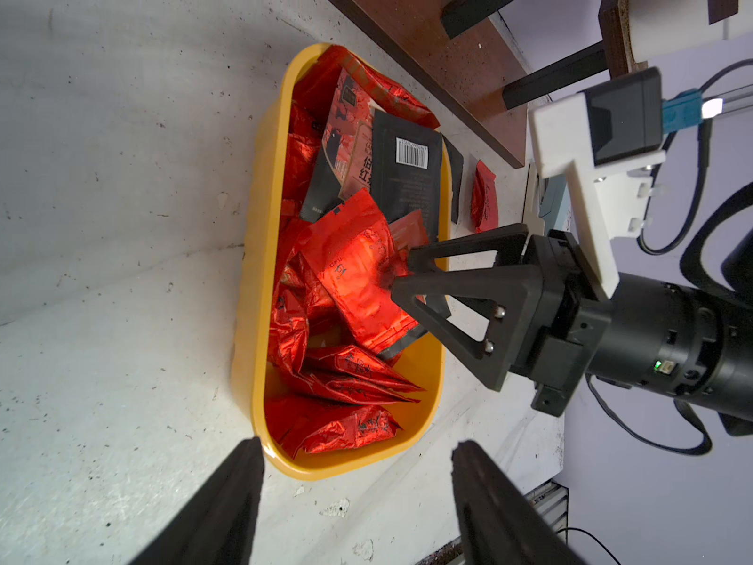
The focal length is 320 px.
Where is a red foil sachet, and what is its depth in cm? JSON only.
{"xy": [352, 257], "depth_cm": 19.3}
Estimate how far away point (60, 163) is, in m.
0.158
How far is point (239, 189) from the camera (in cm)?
21.8
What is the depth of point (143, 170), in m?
0.181
